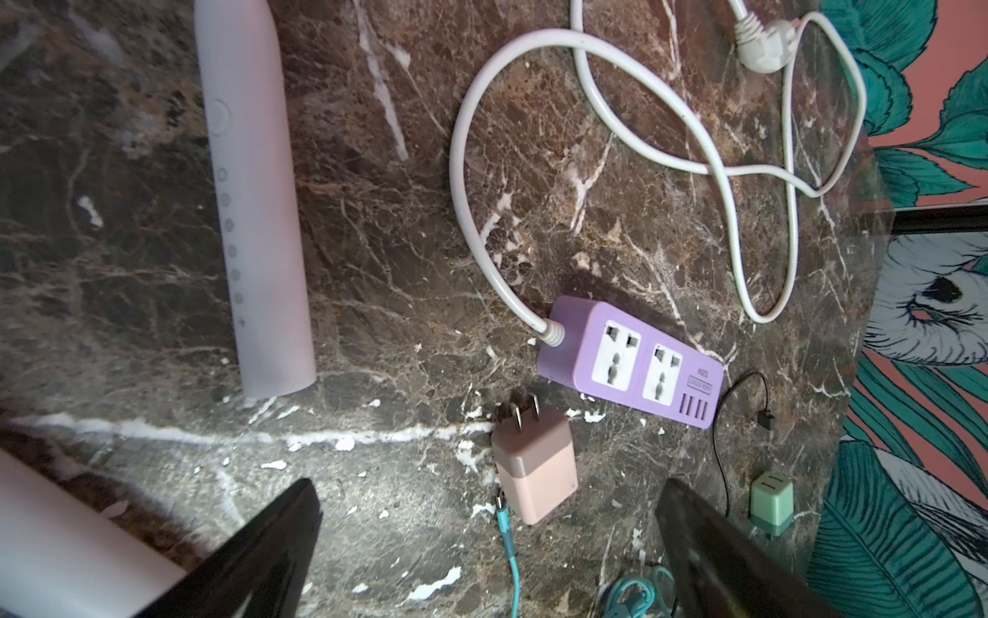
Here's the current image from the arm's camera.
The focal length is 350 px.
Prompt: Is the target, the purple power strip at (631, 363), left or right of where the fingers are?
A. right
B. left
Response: A.

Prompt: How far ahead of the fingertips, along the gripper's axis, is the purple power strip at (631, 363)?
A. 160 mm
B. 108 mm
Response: B.

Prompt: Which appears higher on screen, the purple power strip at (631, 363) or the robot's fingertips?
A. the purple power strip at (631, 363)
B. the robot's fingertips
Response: A.

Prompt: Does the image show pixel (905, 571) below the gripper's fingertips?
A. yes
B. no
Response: A.

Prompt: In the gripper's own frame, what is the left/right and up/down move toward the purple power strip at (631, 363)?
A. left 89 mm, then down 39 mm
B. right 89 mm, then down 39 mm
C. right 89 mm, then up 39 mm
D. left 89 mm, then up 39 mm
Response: B.

